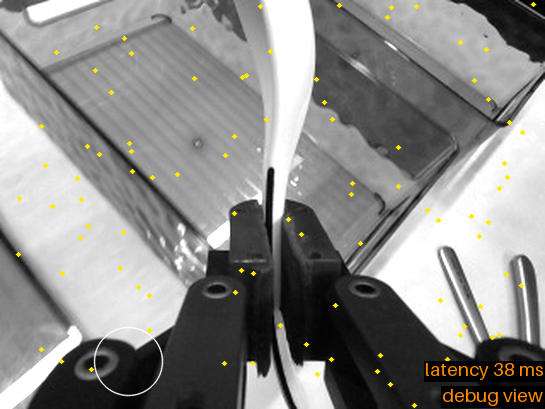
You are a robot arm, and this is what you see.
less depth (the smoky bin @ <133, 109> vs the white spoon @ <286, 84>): the white spoon
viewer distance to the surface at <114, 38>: 11.5 in
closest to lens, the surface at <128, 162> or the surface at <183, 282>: the surface at <128, 162>
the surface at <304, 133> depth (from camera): 11.5 in
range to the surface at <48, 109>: 7.8 in
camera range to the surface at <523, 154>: 13.8 in
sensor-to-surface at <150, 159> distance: 9.8 in
